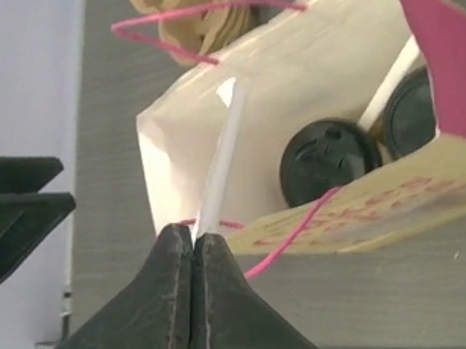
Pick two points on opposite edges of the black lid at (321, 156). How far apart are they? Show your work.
Real size: about 8.1 cm
Opposite edges: (280, 178), (366, 134)
Apparent size = sqrt((366 - 280)^2 + (178 - 134)^2) = 97 px
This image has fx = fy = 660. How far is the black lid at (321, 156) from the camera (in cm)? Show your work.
Distance = focal length * real size / apparent size = 660 * 8.1 / 97 = 55.1 cm
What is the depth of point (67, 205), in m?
0.461
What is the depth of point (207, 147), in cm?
50.4
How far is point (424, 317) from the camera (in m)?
0.598
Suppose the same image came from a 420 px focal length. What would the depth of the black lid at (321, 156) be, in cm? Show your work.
Distance = focal length * real size / apparent size = 420 * 8.1 / 97 = 35.1 cm
